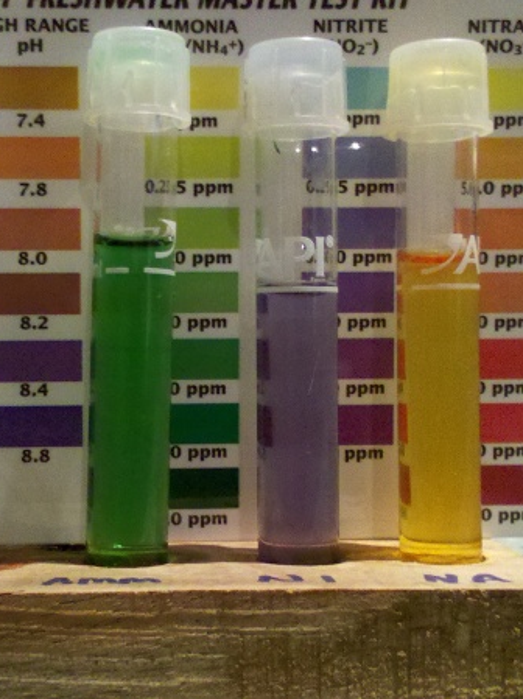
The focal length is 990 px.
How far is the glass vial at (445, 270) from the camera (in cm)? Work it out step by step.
Opposite edges: (439, 39), (439, 564)
Real span: about 8.8 cm
Apparent span = 564 - 39 = 525 px
Depth = focal length * real span / apparent span = 990 * 8.8 / 525 = 16.6 cm
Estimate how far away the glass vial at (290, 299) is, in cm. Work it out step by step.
Opposite edges: (294, 36), (310, 562)
Real span: about 8.8 cm
Apparent span = sqrt((310 - 294)^2 + (562 - 36)^2) = 526 px
Depth = focal length * real span / apparent span = 990 * 8.8 / 526 = 16.6 cm
